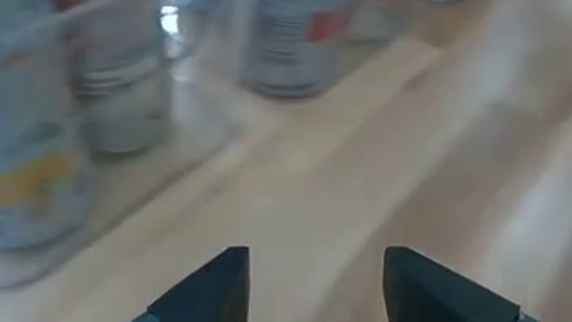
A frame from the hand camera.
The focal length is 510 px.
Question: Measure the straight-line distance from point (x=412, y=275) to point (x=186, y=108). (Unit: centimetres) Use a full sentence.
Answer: Going straight from point (x=412, y=275) to point (x=186, y=108) covers 20.7 centimetres.

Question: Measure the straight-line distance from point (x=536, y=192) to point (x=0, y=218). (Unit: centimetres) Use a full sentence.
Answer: Going straight from point (x=536, y=192) to point (x=0, y=218) covers 24.1 centimetres.

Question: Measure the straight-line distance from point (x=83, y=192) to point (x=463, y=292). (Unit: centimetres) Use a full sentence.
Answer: Going straight from point (x=83, y=192) to point (x=463, y=292) covers 16.5 centimetres.

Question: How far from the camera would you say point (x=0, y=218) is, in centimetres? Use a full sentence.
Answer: The camera sees point (x=0, y=218) at a depth of 18.2 centimetres.

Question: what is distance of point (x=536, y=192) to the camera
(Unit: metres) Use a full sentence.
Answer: In camera coordinates, point (x=536, y=192) has a depth of 0.258 metres.

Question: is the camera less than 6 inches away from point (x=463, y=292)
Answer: yes

